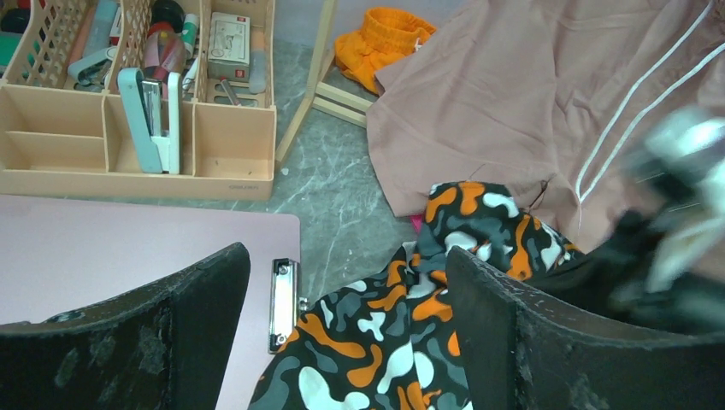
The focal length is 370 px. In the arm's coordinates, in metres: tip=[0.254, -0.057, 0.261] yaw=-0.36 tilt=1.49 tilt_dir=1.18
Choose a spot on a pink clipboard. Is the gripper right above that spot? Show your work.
Pink clipboard: pixel (86, 249)
Spot straight below the gripper: (287, 352)
Offset right in the image ≈ -0.199 m
Offset up in the image ≈ 0.096 m
Image right, in the arm's axes = (cos(yaw), sin(yaw)) = (cos(-0.36), sin(-0.36)) = (0.936, -0.352)
Image up, in the arm's axes = (-sin(yaw), cos(yaw)) = (0.352, 0.936)
Move = offset right · image right + offset up · image up = -0.199 · (0.936, -0.352) + 0.096 · (0.352, 0.936) = (-0.152, 0.160) m
Target = tip + move = (0.254, -0.057) + (-0.152, 0.160) = (0.102, 0.103) m
Length of the move = √((-0.152)² + 0.160²) = 0.221 m
Lined up (within 0.02 m)? 0.221 ≥ 0.02, so no
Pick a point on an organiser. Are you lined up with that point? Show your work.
Organiser: pixel (67, 143)
Spot straight below the gripper: (287, 352)
Offset right in the image ≈ -0.234 m
Offset up in the image ≈ 0.181 m
Image right, in the arm's axes = (cos(yaw), sin(yaw)) = (cos(-0.36), sin(-0.36)) = (0.936, -0.352)
Image up, in the arm's axes = (-sin(yaw), cos(yaw)) = (0.352, 0.936)
Move = offset right · image right + offset up · image up = -0.234 · (0.936, -0.352) + 0.181 · (0.352, 0.936) = (-0.155, 0.252) m
Target = tip + move = (0.254, -0.057) + (-0.155, 0.252) = (0.099, 0.195) m
Length of the move = √((-0.155)² + 0.252²) = 0.296 m
Lined up (within 0.02 m)? 0.296 ≥ 0.02, so no
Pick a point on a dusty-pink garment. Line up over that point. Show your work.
Dusty-pink garment: pixel (494, 108)
Spot straight below the gripper: (287, 352)
Offset right in the image ≈ 0.228 m
Offset up in the image ≈ 0.311 m
Image right, in the arm's axes = (cos(yaw), sin(yaw)) = (cos(-0.36), sin(-0.36)) = (0.936, -0.352)
Image up, in the arm's axes = (-sin(yaw), cos(yaw)) = (0.352, 0.936)
Move = offset right · image right + offset up · image up = 0.228 · (0.936, -0.352) + 0.311 · (0.352, 0.936) = (0.323, 0.211) m
Target = tip + move = (0.254, -0.057) + (0.323, 0.211) = (0.577, 0.154) m
Length of the move = √(0.323² + 0.211²) = 0.386 m
Lined up to begin with (within 0.02 m)? 0.386 ≥ 0.02, so no
